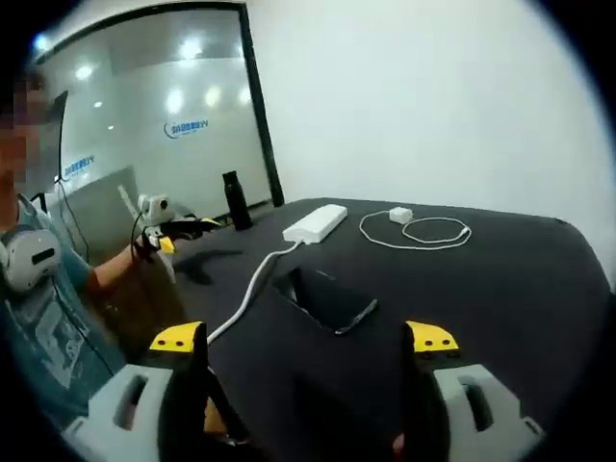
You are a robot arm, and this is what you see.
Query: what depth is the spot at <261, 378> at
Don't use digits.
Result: sixteen centimetres
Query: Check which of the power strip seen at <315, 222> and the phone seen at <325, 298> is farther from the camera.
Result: the power strip
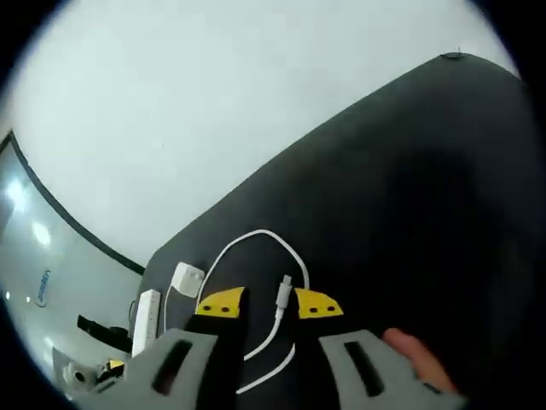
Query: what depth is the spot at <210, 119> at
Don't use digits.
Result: twenty-five centimetres
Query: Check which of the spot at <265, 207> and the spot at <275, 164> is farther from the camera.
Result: the spot at <275, 164>
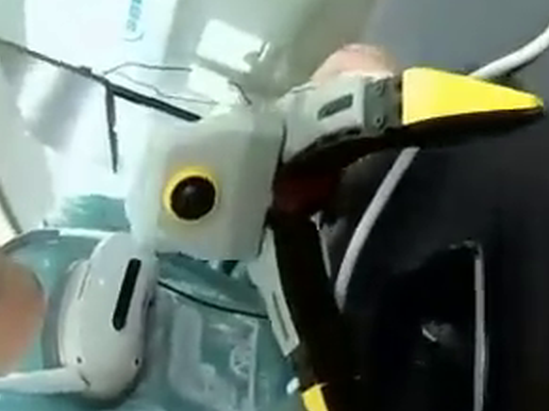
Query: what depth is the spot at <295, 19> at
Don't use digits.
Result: ninety-eight centimetres
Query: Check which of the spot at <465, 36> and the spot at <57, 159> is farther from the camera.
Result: the spot at <57, 159>
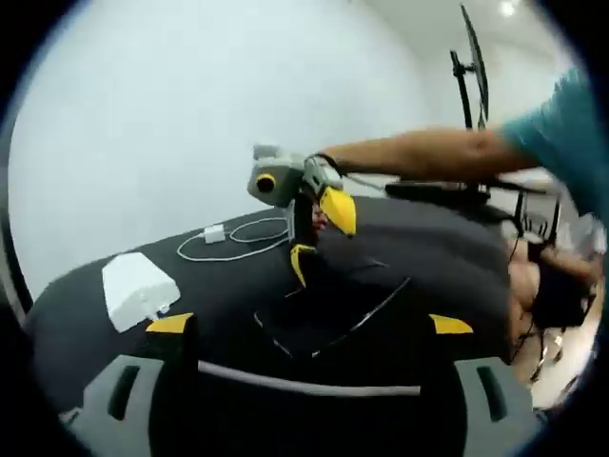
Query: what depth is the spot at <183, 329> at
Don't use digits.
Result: eight centimetres
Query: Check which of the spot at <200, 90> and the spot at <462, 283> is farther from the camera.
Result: the spot at <200, 90>
